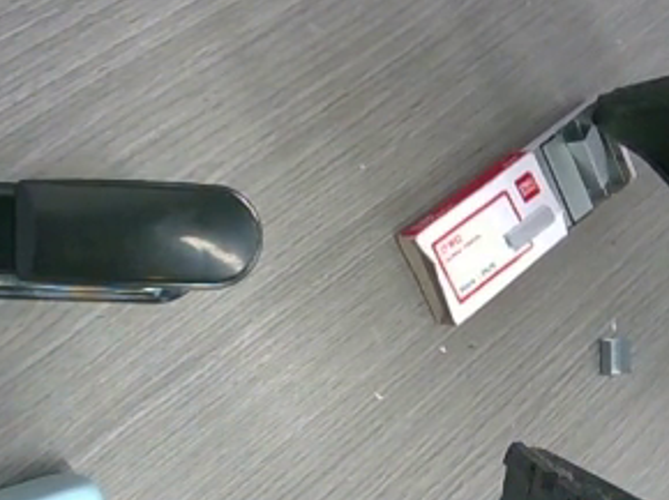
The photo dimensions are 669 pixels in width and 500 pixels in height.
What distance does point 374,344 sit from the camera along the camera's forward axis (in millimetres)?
341

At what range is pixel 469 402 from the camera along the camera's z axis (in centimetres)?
36.4

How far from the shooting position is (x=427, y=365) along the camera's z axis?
35.4 cm

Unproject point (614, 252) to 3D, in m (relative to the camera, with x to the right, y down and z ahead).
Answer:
(0.122, 0.002, 0.410)

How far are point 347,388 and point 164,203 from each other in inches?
5.11

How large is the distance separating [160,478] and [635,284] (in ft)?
0.772

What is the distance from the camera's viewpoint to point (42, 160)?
0.278 m

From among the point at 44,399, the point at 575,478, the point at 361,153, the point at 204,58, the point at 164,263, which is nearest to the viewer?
the point at 575,478

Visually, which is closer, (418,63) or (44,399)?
(44,399)

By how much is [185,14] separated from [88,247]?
113 mm

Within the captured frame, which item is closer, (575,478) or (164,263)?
(575,478)

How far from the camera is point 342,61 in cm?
33.8

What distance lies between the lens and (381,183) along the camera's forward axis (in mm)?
345

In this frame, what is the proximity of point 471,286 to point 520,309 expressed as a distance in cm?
3.8

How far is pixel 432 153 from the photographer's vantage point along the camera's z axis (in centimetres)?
35.8

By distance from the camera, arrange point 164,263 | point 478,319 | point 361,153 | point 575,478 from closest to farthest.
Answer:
point 575,478
point 164,263
point 361,153
point 478,319

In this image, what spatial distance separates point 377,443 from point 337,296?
5.9 cm

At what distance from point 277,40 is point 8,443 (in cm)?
16.4

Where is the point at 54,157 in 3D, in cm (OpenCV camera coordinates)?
(-8.7, -2.9, 28.0)

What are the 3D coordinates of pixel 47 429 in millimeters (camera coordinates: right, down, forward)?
(-90, 56, 274)

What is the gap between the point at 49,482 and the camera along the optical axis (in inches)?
10.13

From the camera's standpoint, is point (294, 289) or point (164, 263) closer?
point (164, 263)

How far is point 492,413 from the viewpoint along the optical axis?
371 mm
